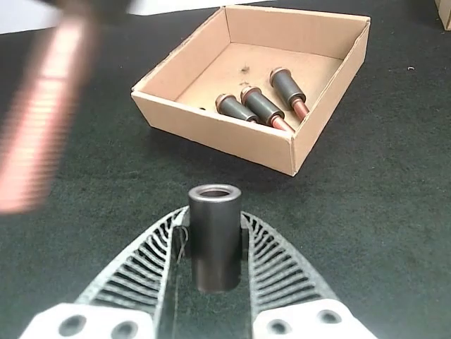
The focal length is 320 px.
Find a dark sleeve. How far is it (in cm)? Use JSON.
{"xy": [215, 236], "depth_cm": 11.1}
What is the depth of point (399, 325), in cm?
16.4
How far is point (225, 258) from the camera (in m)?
0.113
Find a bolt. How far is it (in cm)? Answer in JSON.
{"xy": [42, 119], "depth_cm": 36.4}
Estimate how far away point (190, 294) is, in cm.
20.0
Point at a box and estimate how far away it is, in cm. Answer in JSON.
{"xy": [211, 127], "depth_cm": 24.2}
